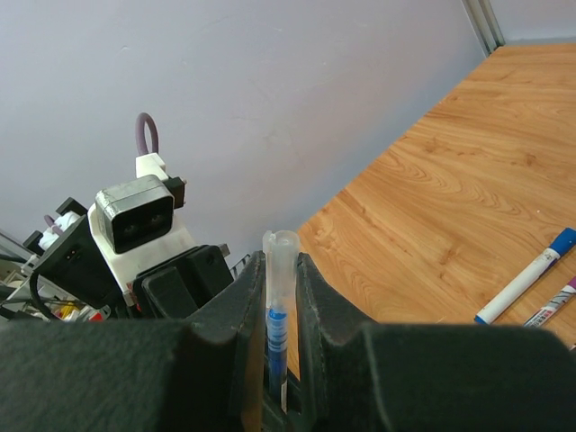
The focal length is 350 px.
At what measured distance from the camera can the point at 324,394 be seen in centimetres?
5.8

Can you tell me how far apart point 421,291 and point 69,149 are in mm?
649

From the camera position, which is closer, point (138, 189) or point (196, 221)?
point (138, 189)

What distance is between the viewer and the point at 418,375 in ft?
0.102

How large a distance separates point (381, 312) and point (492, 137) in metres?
0.342

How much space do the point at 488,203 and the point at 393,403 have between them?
532 mm

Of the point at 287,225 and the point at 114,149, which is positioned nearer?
the point at 114,149

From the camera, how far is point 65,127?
62.9cm

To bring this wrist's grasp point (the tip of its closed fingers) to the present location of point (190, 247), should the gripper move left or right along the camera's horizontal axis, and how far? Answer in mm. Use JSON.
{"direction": "left", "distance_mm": 63}

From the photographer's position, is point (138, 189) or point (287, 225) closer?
point (138, 189)

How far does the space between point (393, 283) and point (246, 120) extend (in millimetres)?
428

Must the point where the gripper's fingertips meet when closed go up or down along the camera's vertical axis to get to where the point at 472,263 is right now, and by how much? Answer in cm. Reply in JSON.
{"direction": "down", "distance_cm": 4.3}

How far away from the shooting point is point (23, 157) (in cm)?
63.1

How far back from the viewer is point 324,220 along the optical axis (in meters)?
0.722

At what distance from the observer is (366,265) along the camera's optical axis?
1.841 feet

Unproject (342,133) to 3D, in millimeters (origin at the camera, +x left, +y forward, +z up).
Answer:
(-126, 773, 177)

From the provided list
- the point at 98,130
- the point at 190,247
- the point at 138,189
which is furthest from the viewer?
the point at 98,130

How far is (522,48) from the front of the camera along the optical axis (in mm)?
672

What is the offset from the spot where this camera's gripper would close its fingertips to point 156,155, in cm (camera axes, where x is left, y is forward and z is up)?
(8.9, 10.8, 6.3)

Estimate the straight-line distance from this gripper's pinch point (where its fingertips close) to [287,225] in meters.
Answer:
0.679

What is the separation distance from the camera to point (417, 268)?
492mm

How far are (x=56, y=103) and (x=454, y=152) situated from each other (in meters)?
0.702

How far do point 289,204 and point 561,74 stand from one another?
54.2 cm

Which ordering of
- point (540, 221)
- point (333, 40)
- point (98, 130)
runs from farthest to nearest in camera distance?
point (333, 40) > point (98, 130) > point (540, 221)

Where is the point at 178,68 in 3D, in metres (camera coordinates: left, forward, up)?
(0.197, 0.642, 0.267)

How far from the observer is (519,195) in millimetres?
461

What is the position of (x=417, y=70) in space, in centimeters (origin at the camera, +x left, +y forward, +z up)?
(-28.8, 76.1, 31.3)
